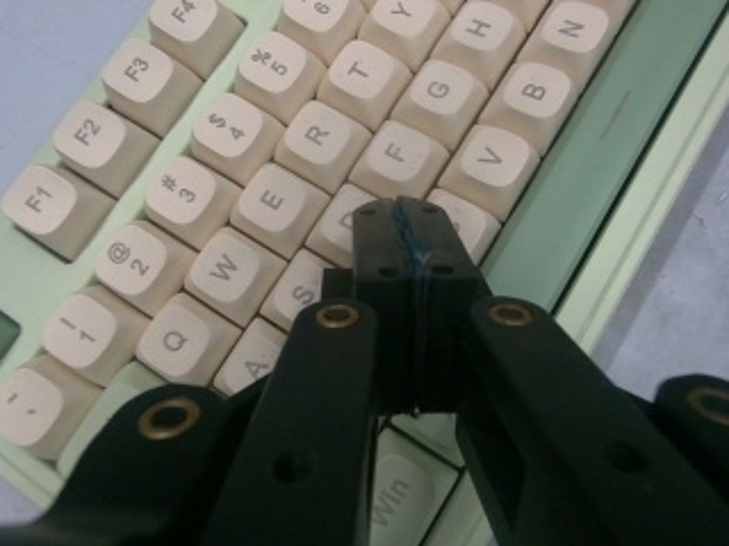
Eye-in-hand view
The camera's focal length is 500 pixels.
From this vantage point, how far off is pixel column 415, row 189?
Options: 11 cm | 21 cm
11 cm

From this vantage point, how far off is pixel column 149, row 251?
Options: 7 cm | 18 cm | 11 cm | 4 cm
11 cm

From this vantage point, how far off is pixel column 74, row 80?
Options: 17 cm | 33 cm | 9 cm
17 cm

